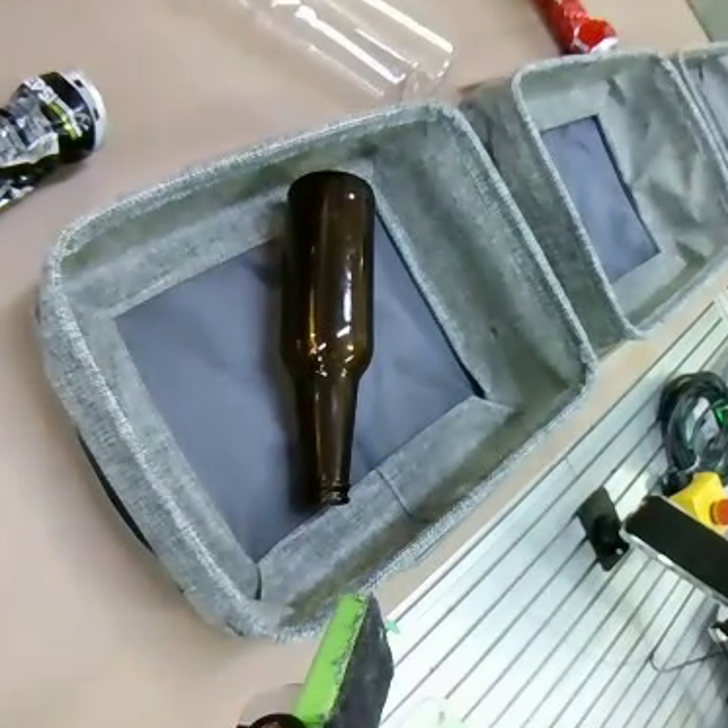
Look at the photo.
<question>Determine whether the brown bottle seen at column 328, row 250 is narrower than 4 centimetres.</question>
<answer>no</answer>
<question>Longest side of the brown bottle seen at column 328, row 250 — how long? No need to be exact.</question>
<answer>20 centimetres</answer>
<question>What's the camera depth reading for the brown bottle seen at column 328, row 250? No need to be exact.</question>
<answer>40 centimetres</answer>
